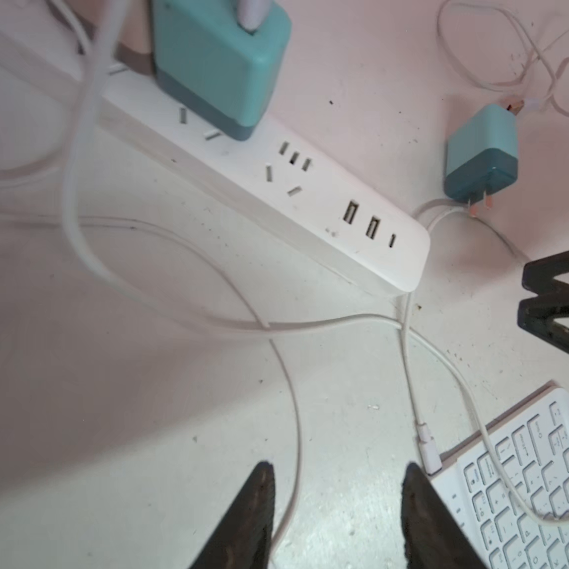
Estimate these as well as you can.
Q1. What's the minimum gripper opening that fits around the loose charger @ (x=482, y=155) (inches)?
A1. 1.8

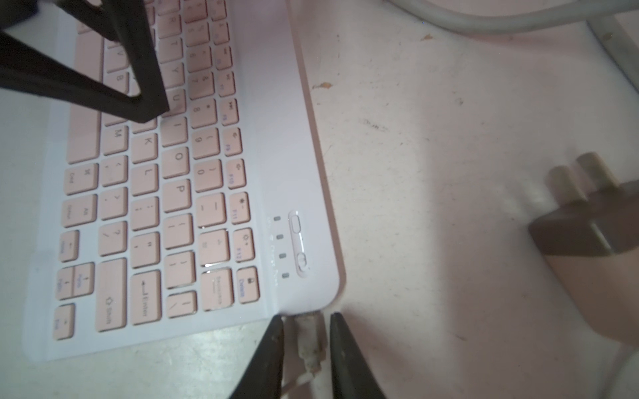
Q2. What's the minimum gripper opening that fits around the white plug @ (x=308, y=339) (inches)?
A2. 0.4

